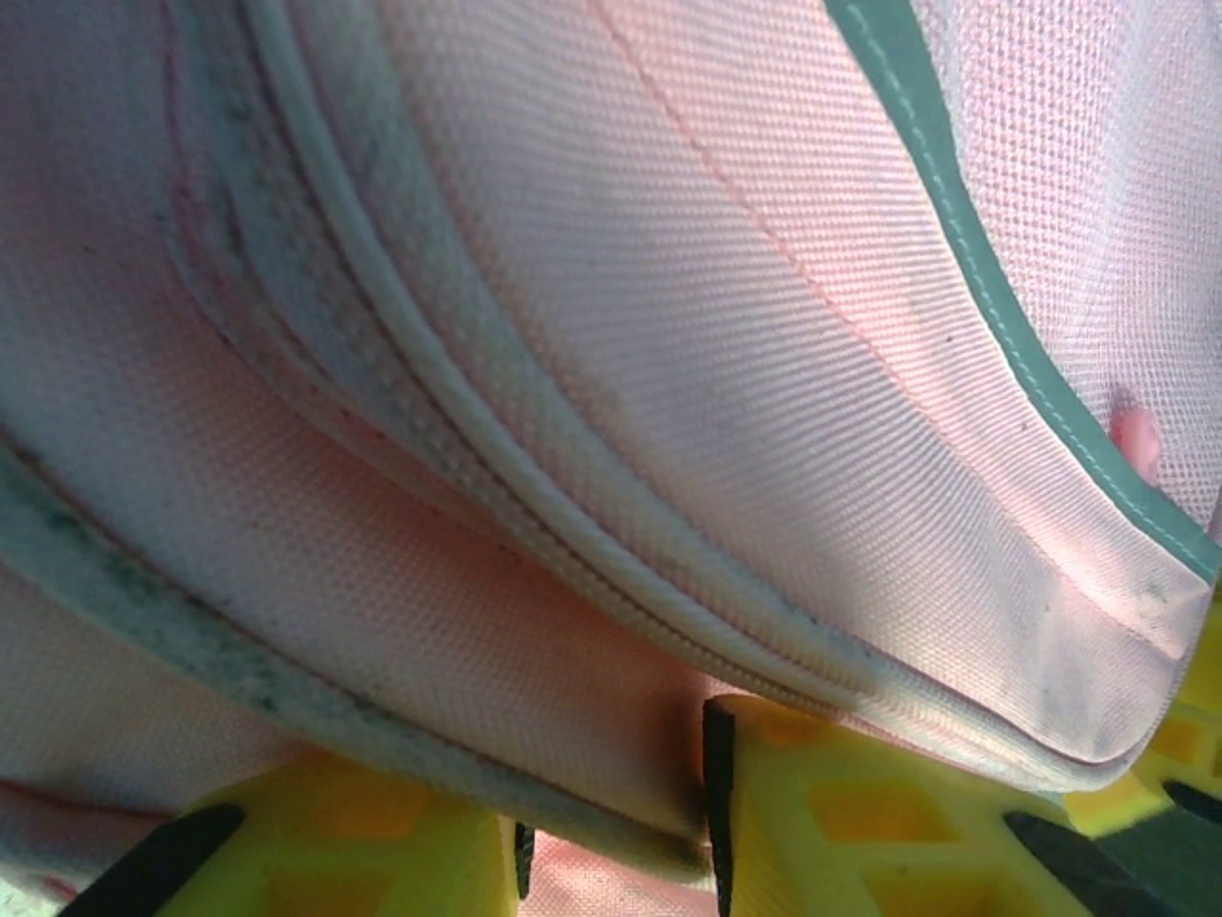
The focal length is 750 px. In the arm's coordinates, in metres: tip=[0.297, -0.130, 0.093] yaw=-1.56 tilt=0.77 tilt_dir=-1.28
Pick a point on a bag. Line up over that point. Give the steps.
Bag: pixel (506, 381)
Spot straight below the gripper: (621, 730)
Error right in the picture: about -0.019 m
Error up in the picture: about 0.047 m
Picture right, in the arm's axes = (cos(yaw), sin(yaw)) = (cos(-1.56), sin(-1.56)) = (0.011, -1.000)
Picture up, in the arm's axes = (-sin(yaw), cos(yaw)) = (1.000, 0.011)
Move = error right * picture right + error up * picture up = -0.019 * (0.011, -1.000) + 0.047 * (1.000, 0.011) = (0.047, 0.020) m
Target = tip + move = (0.297, -0.130) + (0.047, 0.020) = (0.344, -0.110) m
Length of the move = sqrt(0.047^2 + 0.020^2) = 0.051 m
Lined up before the move (within 0.02 m)? 0.051 >= 0.02, so no
